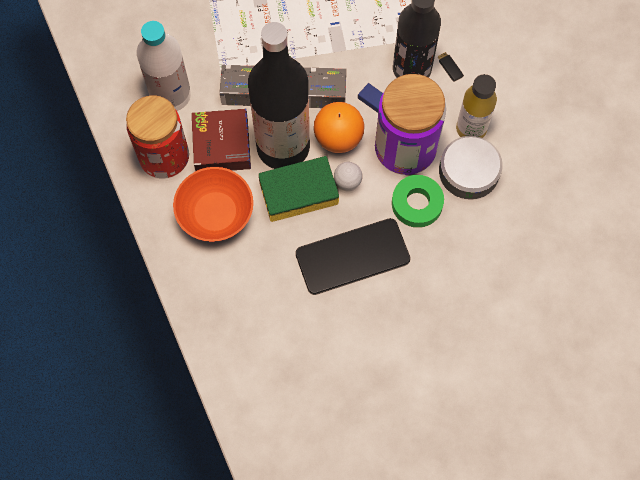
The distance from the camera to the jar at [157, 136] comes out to 1.35m.
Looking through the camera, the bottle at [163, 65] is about 1.38m away.
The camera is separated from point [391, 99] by 1.34m.
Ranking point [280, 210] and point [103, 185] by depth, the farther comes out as point [103, 185].
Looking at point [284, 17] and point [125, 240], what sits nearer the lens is point [284, 17].
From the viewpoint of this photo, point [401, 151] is 1.39m away.
